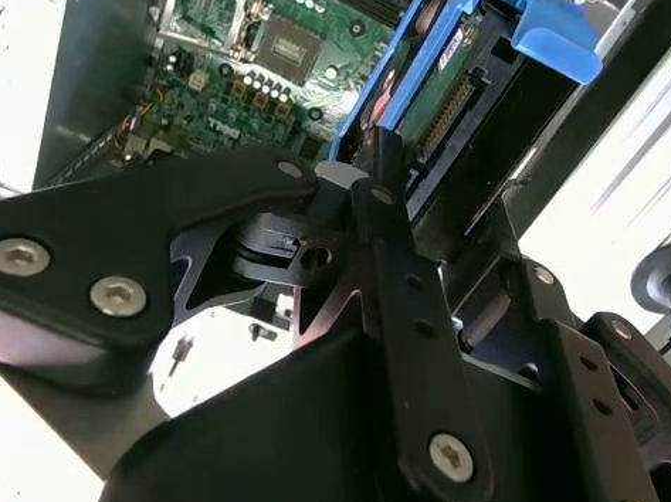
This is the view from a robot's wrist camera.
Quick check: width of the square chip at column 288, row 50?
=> 43 millimeters
